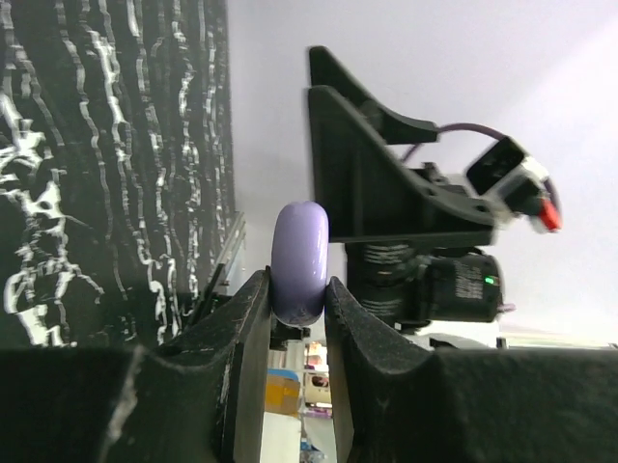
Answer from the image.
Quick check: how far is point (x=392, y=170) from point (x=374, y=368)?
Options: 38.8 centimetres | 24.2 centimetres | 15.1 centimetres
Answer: 15.1 centimetres
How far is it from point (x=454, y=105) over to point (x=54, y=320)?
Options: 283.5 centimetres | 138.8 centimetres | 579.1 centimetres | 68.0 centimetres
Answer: 68.0 centimetres
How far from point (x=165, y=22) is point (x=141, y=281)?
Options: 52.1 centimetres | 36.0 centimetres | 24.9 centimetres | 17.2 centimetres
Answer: 24.9 centimetres
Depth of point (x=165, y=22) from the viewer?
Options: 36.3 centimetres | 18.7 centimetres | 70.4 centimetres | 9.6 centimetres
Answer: 36.3 centimetres
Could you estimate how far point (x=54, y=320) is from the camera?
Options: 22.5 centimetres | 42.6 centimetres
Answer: 22.5 centimetres
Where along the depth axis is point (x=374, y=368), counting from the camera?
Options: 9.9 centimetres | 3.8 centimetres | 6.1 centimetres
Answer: 6.1 centimetres
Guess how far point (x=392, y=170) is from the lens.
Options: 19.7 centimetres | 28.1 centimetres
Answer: 19.7 centimetres
